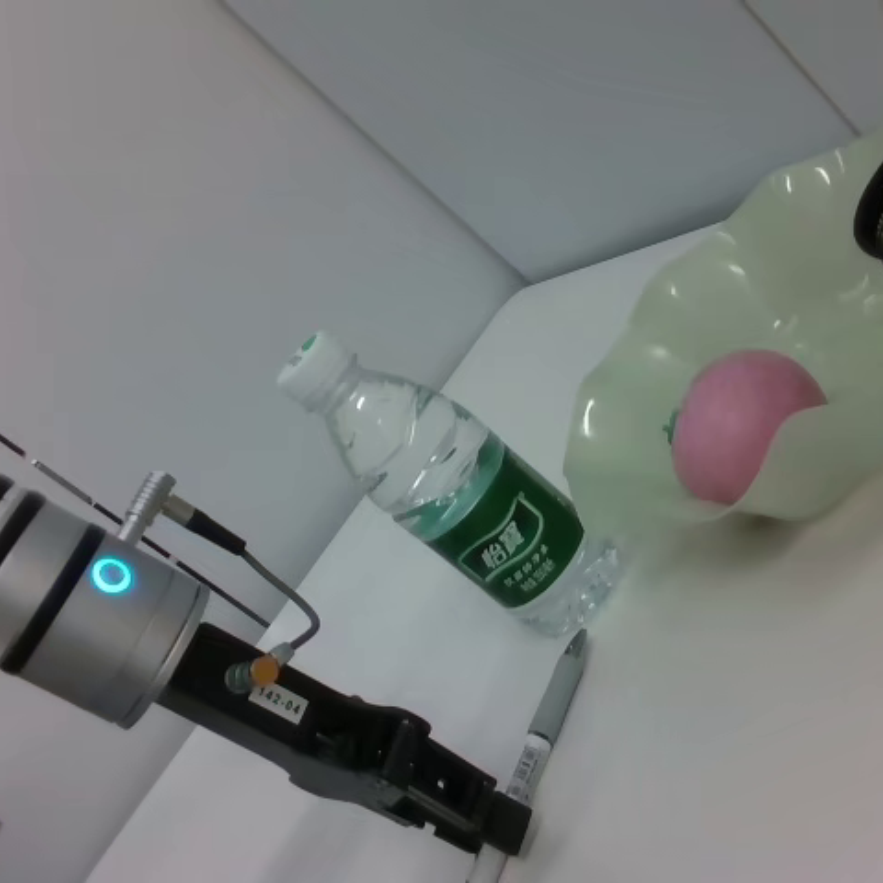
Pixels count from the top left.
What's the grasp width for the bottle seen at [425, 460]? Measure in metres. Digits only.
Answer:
0.059
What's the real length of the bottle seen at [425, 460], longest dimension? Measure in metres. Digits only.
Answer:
0.179
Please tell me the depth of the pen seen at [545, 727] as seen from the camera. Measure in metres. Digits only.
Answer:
0.468
